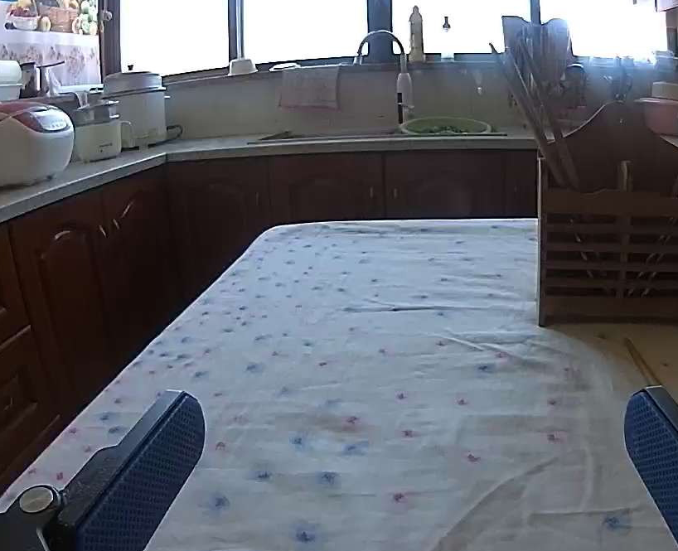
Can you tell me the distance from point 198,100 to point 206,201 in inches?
28.55

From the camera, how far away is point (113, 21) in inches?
84.14

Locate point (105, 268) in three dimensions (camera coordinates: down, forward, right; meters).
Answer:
(-0.011, 1.295, -0.638)

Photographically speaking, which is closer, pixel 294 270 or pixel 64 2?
pixel 294 270

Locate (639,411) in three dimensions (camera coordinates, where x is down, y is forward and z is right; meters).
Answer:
(0.032, 0.097, 0.066)

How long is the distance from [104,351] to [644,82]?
2.10 m

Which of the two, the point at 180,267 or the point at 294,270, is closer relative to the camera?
the point at 294,270

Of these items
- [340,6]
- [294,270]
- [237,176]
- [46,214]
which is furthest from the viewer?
[340,6]

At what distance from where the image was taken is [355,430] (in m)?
0.30

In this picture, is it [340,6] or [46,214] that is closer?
[46,214]

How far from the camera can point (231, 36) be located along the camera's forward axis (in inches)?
83.37

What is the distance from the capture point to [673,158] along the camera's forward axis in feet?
1.22

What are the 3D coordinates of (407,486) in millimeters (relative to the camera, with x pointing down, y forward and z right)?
(109, 246, 32)

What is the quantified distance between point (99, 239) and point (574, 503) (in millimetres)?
1318

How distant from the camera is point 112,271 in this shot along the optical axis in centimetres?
133.0

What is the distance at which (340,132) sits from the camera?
1968 millimetres

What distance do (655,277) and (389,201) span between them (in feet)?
3.83

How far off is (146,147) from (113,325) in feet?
2.69

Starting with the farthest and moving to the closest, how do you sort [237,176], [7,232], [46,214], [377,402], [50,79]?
[50,79]
[237,176]
[46,214]
[7,232]
[377,402]

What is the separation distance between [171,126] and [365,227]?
1707 millimetres

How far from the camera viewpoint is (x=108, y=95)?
176.4 cm

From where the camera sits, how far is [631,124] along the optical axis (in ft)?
1.25

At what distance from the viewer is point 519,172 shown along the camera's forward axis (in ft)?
4.60
